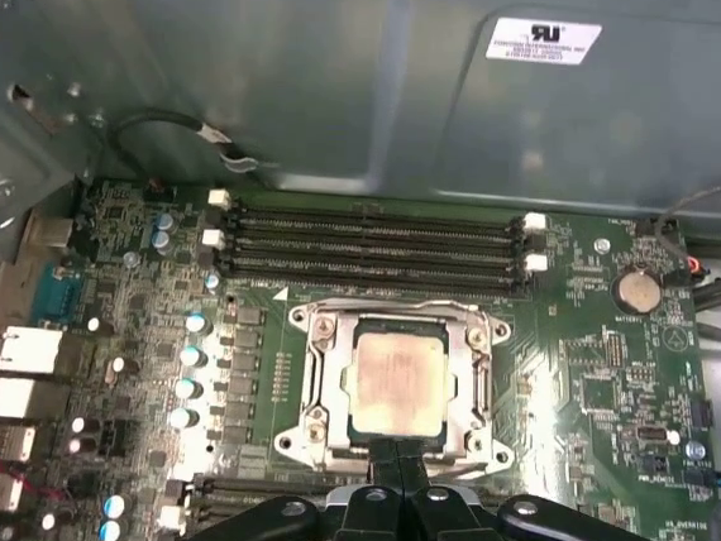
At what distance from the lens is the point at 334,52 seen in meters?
0.162

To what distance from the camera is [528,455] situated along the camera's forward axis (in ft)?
0.713

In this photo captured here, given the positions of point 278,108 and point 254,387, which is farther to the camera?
point 254,387

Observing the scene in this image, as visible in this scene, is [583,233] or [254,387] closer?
[254,387]

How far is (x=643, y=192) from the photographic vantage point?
232 mm

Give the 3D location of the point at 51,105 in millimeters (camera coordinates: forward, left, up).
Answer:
(176, 109, 58)

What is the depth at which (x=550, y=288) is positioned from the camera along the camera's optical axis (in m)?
0.240

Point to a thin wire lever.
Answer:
(391, 303)

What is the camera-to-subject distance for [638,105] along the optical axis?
17.3 cm

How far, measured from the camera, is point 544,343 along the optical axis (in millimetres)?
232

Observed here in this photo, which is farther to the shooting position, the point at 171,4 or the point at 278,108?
the point at 278,108

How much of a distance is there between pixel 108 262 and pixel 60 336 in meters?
0.050

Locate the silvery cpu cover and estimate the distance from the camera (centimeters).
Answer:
[323,384], 21.8 centimeters

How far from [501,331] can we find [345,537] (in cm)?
15.8

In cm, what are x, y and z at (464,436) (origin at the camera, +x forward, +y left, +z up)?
(21.3, -4.4, -7.1)

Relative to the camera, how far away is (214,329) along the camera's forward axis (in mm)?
229

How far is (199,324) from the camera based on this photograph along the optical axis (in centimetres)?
22.1

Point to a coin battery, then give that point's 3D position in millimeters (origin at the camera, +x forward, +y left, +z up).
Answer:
(634,292), at (235, -129, -10)

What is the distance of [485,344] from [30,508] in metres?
0.199

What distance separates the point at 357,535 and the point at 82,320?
7.30 inches
